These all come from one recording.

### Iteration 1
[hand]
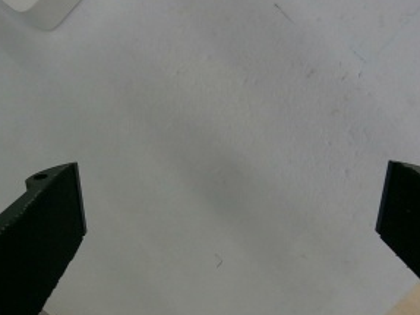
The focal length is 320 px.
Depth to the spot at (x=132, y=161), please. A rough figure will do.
roughly 19 centimeters

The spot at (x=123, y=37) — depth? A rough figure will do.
roughly 19 centimeters

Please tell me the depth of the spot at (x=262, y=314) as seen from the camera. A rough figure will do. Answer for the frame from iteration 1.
roughly 20 centimeters


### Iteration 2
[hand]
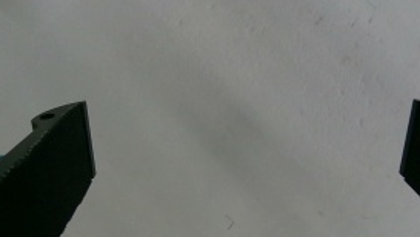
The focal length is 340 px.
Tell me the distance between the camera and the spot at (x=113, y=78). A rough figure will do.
roughly 19 centimeters

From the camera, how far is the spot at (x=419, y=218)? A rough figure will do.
roughly 20 centimeters

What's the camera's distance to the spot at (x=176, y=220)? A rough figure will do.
roughly 20 centimeters


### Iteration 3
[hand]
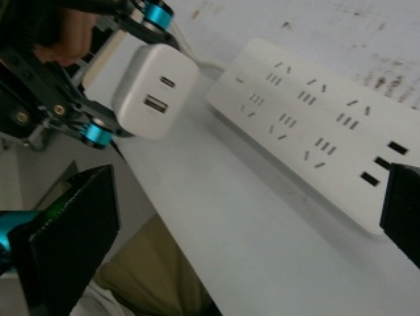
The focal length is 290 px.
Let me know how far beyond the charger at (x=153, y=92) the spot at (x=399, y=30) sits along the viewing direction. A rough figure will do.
roughly 11 centimeters


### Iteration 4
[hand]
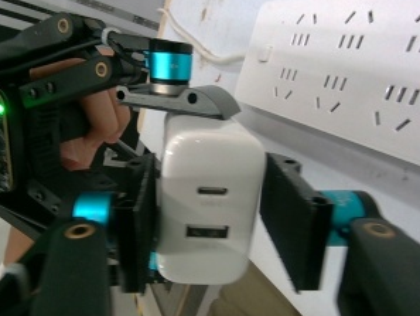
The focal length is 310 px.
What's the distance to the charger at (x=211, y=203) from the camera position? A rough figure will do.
roughly 8 centimeters

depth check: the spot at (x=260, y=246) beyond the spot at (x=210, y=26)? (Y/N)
N

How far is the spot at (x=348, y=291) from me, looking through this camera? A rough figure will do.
roughly 7 centimeters


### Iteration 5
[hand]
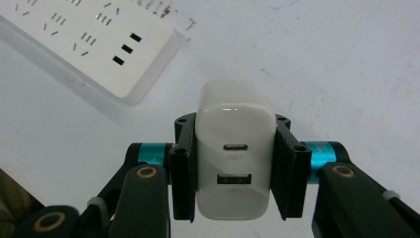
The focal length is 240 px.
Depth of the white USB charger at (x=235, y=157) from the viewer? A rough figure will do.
roughly 9 centimeters

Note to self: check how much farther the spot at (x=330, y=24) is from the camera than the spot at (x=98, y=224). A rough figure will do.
roughly 19 centimeters

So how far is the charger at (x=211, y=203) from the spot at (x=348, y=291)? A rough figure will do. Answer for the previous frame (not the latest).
roughly 4 centimeters

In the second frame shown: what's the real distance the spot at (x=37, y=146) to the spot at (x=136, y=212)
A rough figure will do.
roughly 13 centimeters

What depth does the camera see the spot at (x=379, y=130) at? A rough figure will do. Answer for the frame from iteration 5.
roughly 23 centimeters

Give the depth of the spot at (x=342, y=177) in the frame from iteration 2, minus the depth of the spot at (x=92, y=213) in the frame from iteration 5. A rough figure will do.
14 centimeters

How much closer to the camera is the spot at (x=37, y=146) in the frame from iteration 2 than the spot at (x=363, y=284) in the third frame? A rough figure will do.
12 centimeters

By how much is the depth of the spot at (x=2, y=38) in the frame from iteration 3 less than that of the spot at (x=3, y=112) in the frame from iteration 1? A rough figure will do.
3 centimeters

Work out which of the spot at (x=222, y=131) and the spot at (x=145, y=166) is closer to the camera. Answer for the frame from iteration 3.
the spot at (x=222, y=131)

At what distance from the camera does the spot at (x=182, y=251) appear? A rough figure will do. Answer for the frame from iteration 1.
roughly 20 centimeters

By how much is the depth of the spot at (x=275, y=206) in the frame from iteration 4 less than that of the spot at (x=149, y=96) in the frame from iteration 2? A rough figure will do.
10 centimeters

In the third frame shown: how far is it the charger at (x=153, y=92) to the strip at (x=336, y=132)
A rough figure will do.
roughly 15 centimeters

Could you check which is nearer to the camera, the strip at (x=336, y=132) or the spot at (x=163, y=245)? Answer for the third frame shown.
the strip at (x=336, y=132)

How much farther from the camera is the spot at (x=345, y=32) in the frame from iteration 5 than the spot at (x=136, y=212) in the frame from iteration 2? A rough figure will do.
5 centimeters

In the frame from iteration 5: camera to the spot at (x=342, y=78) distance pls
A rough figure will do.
roughly 24 centimeters

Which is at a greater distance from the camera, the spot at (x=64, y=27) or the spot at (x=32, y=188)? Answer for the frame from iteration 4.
the spot at (x=32, y=188)

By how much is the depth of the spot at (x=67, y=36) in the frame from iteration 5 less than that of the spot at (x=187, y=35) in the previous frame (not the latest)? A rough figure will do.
22 centimeters

